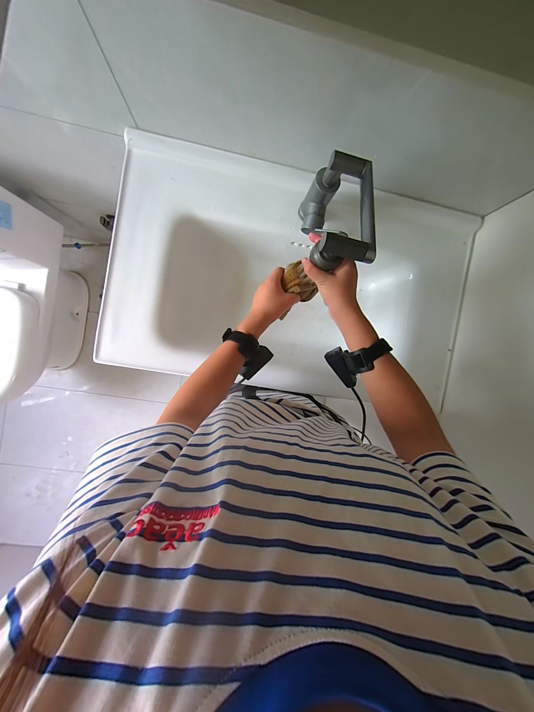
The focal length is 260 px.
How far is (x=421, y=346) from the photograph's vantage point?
62.6cm

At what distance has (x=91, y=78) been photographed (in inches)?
32.46

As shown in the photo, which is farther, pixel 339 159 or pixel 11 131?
pixel 11 131

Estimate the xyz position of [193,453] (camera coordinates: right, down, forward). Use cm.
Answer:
(-7.2, 9.5, 25.1)

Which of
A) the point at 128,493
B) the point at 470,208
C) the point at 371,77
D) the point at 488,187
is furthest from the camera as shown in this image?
the point at 470,208

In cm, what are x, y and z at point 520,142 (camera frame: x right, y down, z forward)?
(42.7, -35.9, 43.6)

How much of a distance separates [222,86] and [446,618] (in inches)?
25.22

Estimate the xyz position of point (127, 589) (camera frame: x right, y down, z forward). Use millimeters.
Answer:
(-80, 134, 149)

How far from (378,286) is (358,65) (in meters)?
0.42

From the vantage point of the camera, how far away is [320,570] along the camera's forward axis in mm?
160

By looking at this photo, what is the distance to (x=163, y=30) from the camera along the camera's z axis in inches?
13.62

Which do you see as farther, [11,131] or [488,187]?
[11,131]

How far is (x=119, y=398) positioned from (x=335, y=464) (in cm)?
137.9

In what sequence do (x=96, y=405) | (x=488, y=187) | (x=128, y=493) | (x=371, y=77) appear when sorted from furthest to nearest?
(x=96, y=405) > (x=488, y=187) > (x=371, y=77) > (x=128, y=493)

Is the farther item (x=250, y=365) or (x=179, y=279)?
(x=179, y=279)

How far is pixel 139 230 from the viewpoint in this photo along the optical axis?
1.760 ft

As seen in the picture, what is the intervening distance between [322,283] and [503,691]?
39.7cm

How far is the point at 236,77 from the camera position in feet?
1.27

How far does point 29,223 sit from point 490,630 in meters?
1.23

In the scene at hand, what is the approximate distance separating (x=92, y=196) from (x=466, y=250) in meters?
1.38

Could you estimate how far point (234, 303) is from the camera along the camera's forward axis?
675 mm

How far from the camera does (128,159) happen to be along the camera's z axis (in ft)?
1.75

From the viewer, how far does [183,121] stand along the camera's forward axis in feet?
1.54
